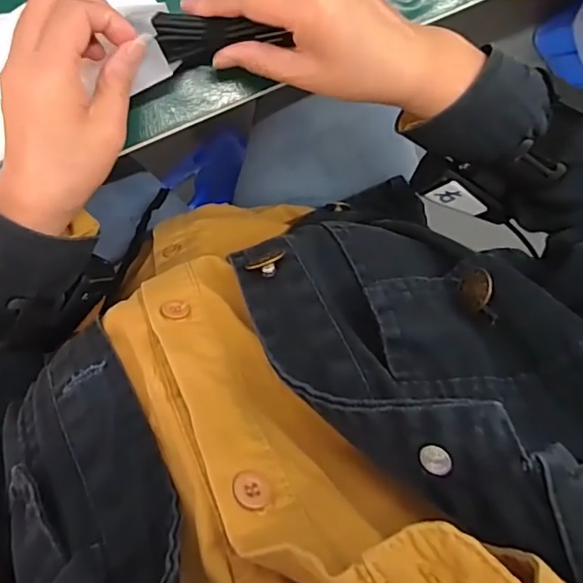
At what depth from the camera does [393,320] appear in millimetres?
226

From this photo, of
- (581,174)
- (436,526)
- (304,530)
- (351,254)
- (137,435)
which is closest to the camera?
(436,526)

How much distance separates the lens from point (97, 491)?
212mm

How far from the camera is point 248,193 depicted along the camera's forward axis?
1.710 feet

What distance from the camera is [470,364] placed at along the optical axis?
9.01 inches

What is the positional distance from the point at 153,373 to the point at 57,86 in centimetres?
15.0

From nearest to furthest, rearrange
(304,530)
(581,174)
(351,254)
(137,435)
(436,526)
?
(436,526), (304,530), (137,435), (351,254), (581,174)

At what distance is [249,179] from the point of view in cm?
52.8

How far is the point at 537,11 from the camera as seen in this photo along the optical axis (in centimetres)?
106.8

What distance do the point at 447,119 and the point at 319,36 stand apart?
9.4 centimetres

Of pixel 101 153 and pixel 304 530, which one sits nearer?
pixel 304 530

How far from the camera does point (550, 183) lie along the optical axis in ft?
1.123

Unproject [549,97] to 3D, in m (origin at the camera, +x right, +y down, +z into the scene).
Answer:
(0.148, -0.115, 0.320)

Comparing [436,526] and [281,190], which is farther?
[281,190]

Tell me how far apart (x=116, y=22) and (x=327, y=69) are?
0.394 ft

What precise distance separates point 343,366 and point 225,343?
0.178ft

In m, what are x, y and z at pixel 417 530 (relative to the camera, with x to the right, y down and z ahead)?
(0.029, 0.055, 0.151)

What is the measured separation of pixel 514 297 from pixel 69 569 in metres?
0.187

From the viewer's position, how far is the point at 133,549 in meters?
0.204

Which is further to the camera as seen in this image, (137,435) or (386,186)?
(386,186)

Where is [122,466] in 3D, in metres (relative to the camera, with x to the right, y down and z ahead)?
(-0.066, 0.064, 0.220)

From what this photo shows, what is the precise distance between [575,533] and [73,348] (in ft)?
0.682

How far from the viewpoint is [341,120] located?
1.656 ft
